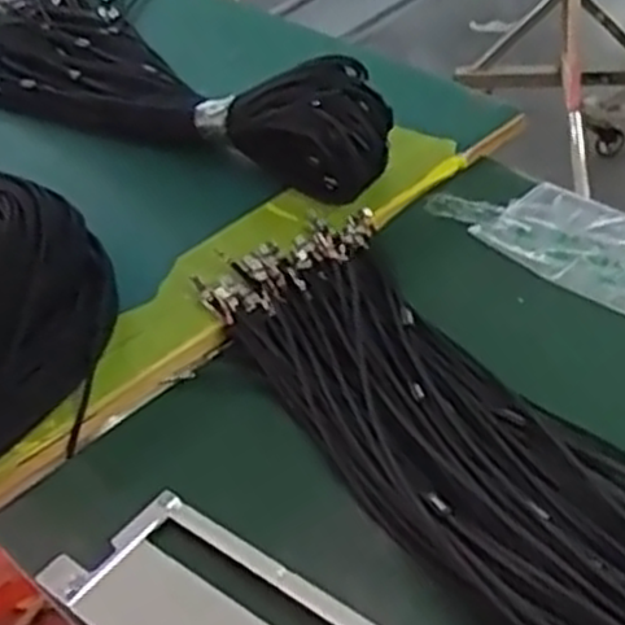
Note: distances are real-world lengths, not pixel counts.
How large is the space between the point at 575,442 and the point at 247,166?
15.46 inches

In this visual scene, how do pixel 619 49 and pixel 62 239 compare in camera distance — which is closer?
pixel 62 239

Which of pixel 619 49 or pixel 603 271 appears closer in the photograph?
pixel 603 271

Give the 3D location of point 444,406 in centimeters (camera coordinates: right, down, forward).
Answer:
(8.3, 5.9, 60.3)

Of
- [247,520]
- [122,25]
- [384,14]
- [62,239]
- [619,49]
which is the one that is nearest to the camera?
[247,520]

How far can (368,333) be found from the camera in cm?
63.5

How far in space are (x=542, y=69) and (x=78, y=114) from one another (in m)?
1.481

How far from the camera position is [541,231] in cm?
74.4

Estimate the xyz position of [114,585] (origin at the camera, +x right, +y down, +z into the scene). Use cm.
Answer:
(-11.2, 15.5, 55.4)

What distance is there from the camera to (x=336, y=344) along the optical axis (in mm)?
643

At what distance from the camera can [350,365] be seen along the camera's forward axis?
625 millimetres

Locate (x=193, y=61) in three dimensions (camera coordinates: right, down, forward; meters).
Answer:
(-0.136, -0.289, 1.102)

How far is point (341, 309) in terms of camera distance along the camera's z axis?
25.86 inches

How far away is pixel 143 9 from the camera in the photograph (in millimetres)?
1075

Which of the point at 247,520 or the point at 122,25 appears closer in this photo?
the point at 247,520

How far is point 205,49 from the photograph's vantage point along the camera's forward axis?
3.624 feet

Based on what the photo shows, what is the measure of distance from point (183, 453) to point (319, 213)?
0.231m

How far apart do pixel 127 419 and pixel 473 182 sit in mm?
364

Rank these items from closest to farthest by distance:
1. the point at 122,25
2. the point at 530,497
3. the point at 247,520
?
the point at 530,497
the point at 247,520
the point at 122,25

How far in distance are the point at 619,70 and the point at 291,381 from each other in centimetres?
184.9

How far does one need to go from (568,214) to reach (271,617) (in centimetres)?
40.0

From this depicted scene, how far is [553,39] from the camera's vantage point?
2.115 m

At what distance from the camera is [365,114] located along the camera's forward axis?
783mm
